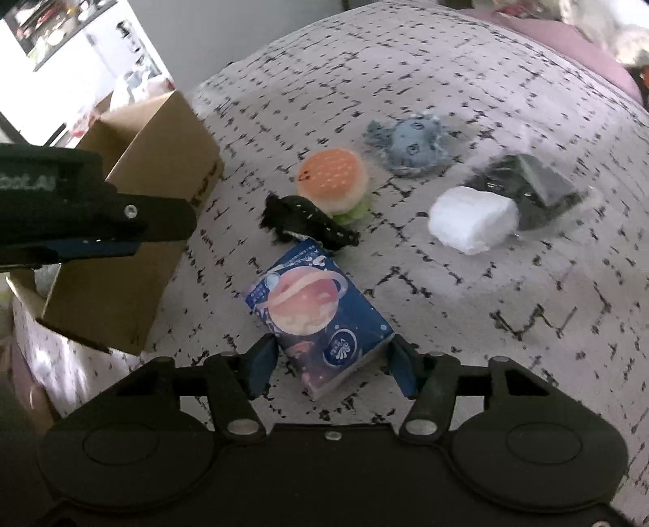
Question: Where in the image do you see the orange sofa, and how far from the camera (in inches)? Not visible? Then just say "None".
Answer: None

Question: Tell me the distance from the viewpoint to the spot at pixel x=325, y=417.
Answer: Measured from the camera, the spot at pixel x=325, y=417 is 5.8 in away.

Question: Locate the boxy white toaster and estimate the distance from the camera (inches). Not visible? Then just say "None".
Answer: None

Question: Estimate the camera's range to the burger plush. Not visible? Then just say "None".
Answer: The z-distance from the camera to the burger plush is 7.3 in.

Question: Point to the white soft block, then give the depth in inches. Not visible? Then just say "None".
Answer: x=472, y=219, 5.7 in

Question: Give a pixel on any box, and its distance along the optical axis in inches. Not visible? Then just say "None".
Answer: x=128, y=290, 7.1 in

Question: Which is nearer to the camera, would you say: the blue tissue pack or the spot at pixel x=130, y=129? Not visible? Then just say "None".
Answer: Between the blue tissue pack and the spot at pixel x=130, y=129, the one closer to the camera is the blue tissue pack.

